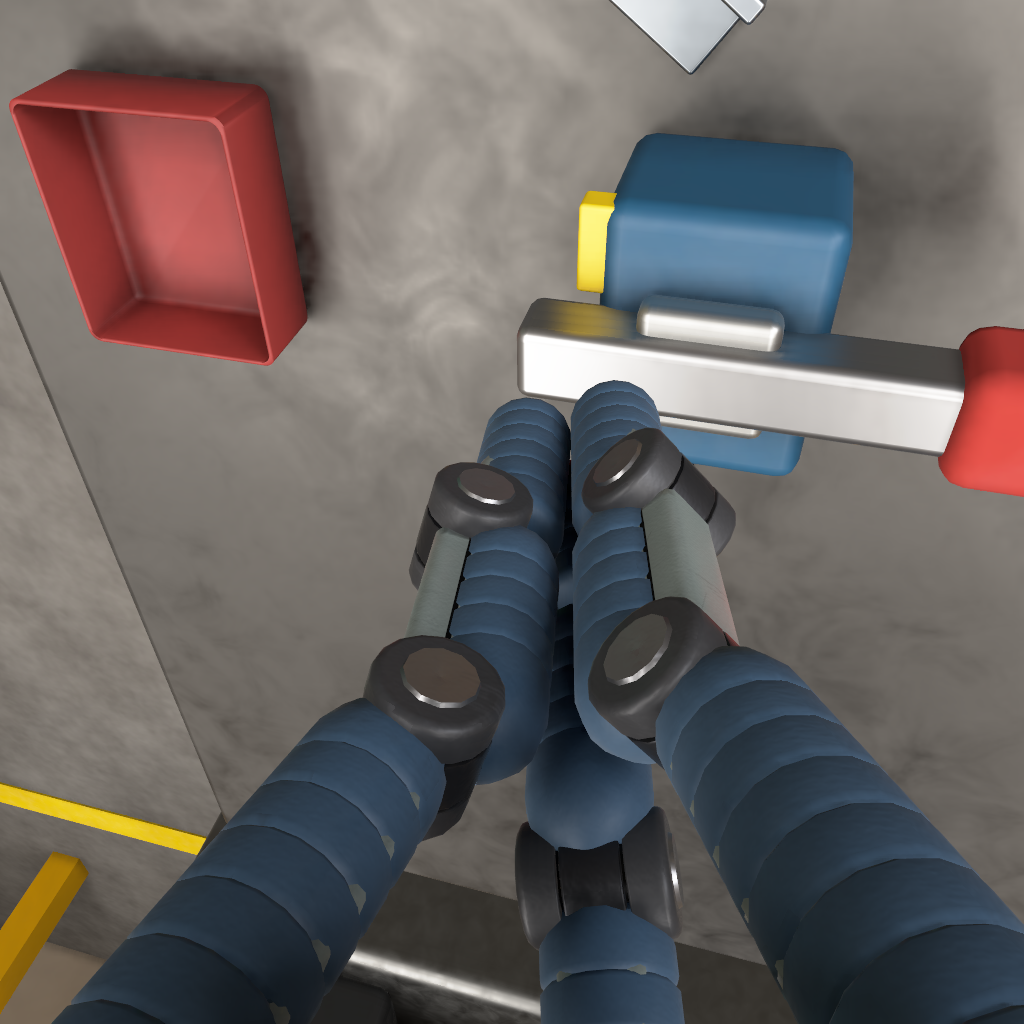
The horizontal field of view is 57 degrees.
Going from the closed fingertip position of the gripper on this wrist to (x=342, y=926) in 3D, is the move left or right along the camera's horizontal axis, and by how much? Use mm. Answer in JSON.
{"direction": "left", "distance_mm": 25}

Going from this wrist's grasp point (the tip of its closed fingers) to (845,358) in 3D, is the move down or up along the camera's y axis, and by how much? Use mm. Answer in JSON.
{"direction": "up", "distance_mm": 55}

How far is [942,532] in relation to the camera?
21.69 inches

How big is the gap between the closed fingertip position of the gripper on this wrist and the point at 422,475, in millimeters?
472

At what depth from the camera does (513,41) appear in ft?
1.426

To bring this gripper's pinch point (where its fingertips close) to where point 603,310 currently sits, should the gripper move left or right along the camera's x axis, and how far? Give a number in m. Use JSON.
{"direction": "right", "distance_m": 0.029}

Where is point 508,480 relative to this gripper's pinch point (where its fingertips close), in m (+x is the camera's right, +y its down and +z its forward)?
(-0.012, 0.002, -0.028)

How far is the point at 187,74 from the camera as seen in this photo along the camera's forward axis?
19.22 inches

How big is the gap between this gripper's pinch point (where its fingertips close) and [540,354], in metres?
0.244

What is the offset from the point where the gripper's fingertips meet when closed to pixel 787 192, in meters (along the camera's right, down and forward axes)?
(0.102, -0.124, 0.219)

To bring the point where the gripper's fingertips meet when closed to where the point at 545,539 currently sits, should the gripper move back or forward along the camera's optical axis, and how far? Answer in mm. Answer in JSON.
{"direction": "back", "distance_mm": 25}

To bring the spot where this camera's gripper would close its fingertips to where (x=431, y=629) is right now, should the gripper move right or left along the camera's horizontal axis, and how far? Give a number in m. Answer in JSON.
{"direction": "left", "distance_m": 0.021}

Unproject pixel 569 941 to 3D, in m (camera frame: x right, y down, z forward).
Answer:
(0.006, 0.048, 0.105)

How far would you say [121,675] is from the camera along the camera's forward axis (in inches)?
105.21

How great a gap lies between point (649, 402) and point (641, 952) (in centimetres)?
9.2

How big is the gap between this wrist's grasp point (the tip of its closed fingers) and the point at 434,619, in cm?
6.0

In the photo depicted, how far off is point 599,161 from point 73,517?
208.8 cm

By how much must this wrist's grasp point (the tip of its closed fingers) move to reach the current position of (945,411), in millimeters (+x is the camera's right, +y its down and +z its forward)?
(159, -33, 203)

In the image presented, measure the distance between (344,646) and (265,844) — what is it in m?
0.724

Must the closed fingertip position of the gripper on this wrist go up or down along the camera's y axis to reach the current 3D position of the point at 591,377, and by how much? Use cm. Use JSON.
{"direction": "up", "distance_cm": 5.1}
